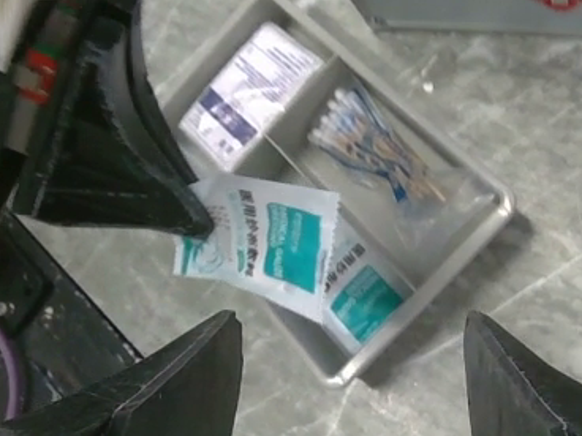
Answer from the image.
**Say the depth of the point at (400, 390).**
13.4 in.

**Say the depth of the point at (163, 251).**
17.8 in.

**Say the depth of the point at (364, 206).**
15.0 in.

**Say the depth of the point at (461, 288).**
13.3 in.

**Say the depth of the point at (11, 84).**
8.4 in.

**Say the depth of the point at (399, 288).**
13.9 in.

